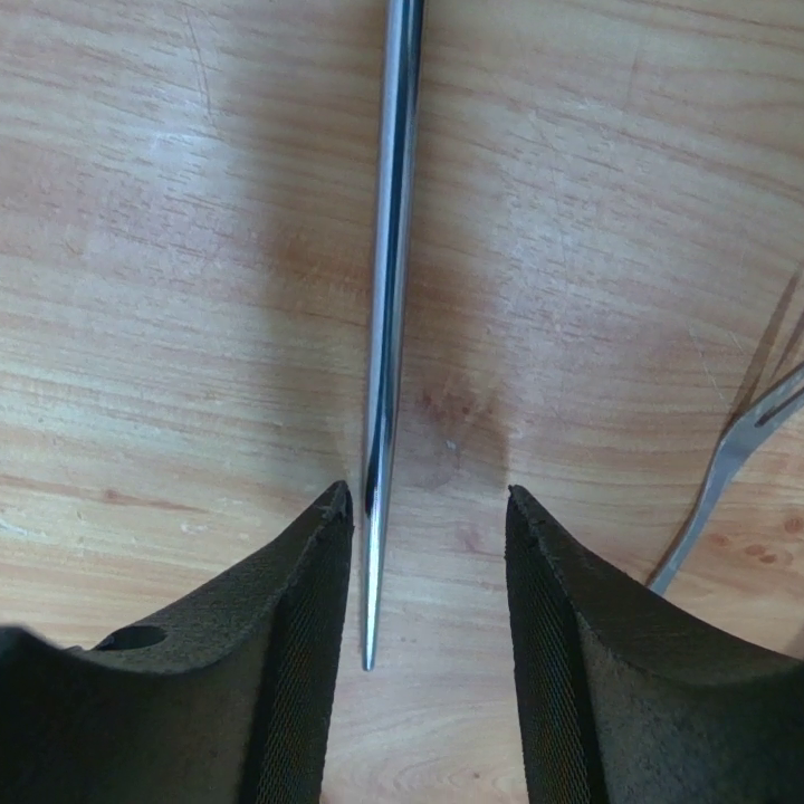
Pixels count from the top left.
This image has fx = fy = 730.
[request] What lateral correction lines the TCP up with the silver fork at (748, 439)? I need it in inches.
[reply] 2.7 to the right
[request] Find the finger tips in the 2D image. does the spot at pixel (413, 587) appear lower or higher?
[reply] lower
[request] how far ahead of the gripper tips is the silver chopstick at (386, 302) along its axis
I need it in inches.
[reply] 0.7
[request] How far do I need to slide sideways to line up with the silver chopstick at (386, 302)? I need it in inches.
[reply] 0.3 to the left
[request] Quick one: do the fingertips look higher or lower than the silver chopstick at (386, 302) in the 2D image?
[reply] lower
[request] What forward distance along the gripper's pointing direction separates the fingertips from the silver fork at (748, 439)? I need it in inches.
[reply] 0.6
